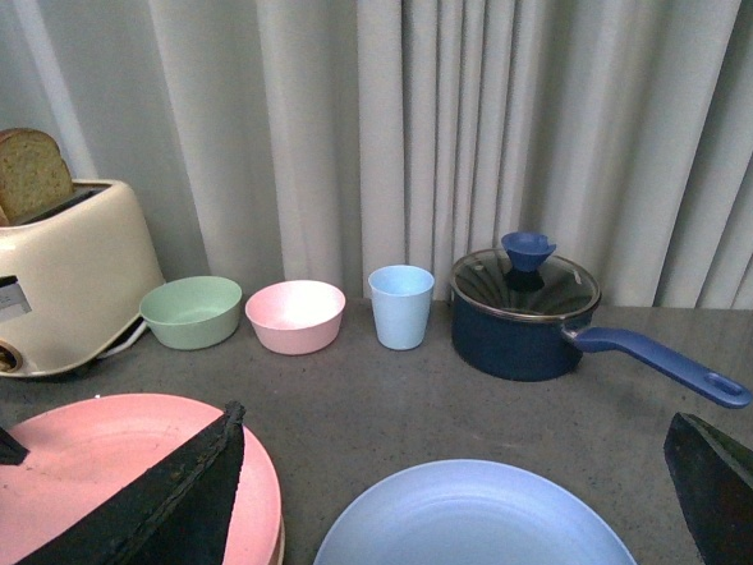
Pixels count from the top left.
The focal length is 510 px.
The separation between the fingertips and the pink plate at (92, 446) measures 42 cm.
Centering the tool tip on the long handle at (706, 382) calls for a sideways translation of 23 cm right.
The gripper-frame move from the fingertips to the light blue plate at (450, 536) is 2 cm right, 27 cm down and 17 cm forward.
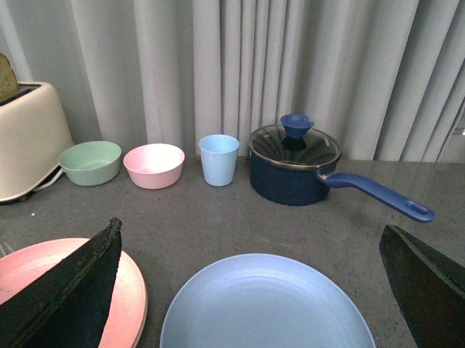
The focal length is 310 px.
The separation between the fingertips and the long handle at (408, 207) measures 40 cm.
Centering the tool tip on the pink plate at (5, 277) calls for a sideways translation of 28 cm left.
